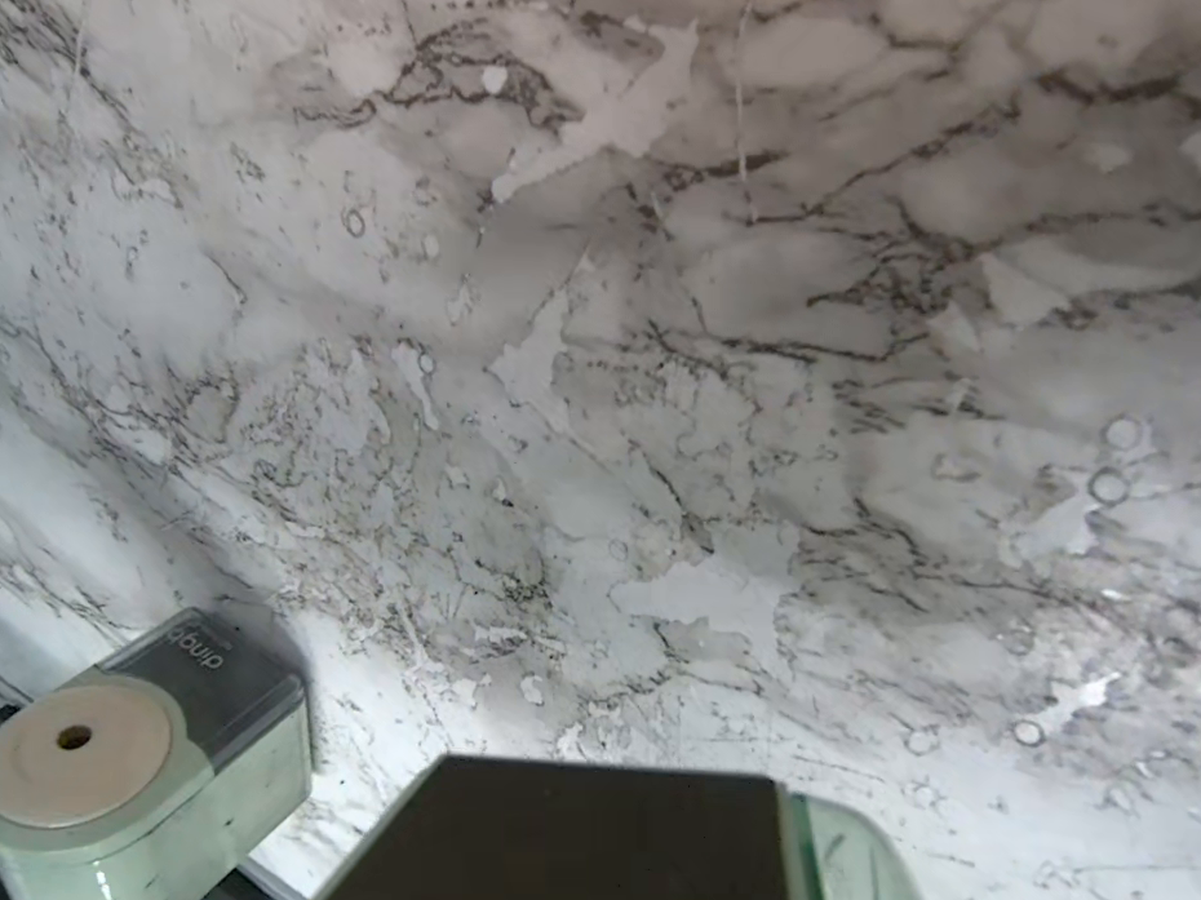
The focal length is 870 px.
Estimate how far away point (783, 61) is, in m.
0.13
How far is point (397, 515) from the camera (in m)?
0.22
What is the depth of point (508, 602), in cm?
21.6
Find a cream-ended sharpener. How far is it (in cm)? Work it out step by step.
Location: (132, 784)
Opposite edges: (81, 672), (213, 883)
Apparent span = sqrt((213 - 81)**2 + (883 - 672)**2) = 249 px
Actual span ~ 7.3 cm
Distance = focal length * actual span / apparent span = 870 * 7.3 / 249 = 25.5 cm
